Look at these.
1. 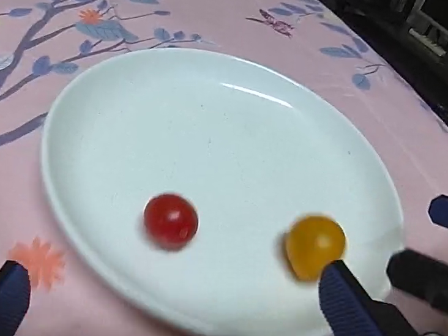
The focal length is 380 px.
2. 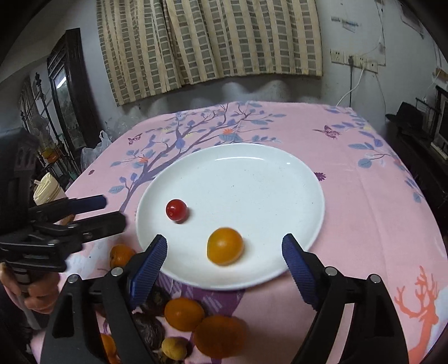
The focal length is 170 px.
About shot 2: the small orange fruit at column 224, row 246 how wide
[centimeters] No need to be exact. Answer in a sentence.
The physical width of the small orange fruit at column 224, row 246 comes out to 4 centimeters.

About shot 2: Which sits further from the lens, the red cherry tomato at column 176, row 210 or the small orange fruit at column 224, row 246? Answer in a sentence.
Seen from the camera, of the small orange fruit at column 224, row 246 and the red cherry tomato at column 176, row 210 the further one is the red cherry tomato.

